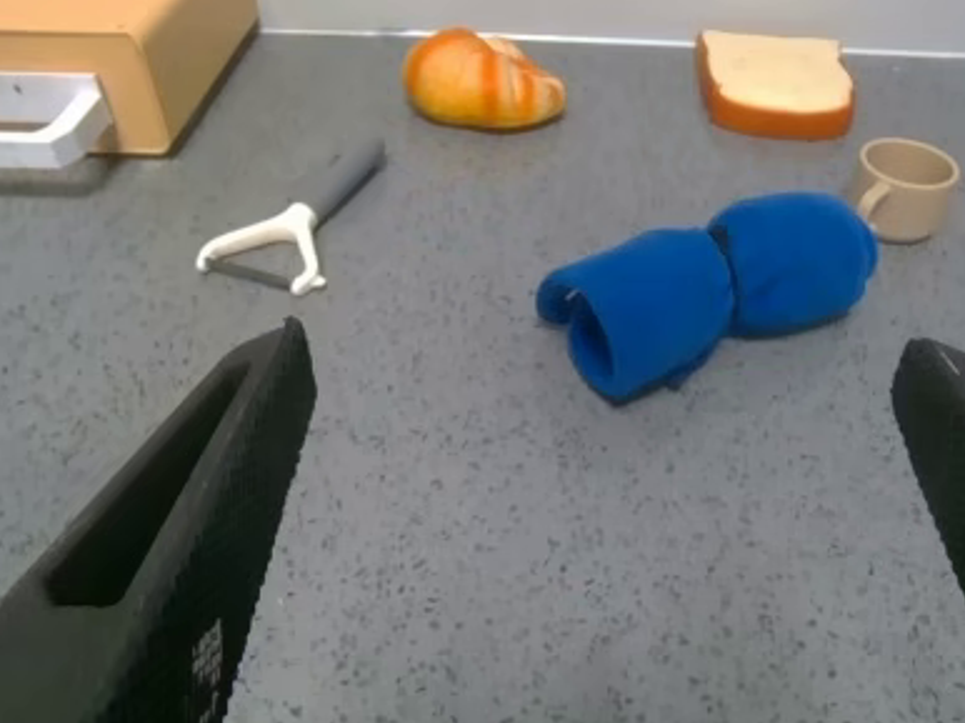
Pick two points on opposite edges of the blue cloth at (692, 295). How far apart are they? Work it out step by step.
Physical size ≈ 15.5 cm
Opposite edges: (571, 346), (864, 223)
Apparent size = √((864 − 571)² + (346 − 223)²) = 318 px
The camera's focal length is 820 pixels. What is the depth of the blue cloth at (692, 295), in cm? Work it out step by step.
Distance from the camera = focal length × physical size ÷ apparent size = 820 × 15.5 ÷ 318 = 40.0 cm
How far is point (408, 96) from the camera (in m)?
0.57
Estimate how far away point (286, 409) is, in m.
0.11
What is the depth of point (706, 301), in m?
0.35
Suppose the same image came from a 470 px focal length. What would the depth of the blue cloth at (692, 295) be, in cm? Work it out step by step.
Distance from the camera = focal length × physical size ÷ apparent size = 470 × 15.5 ÷ 318 = 22.9 cm
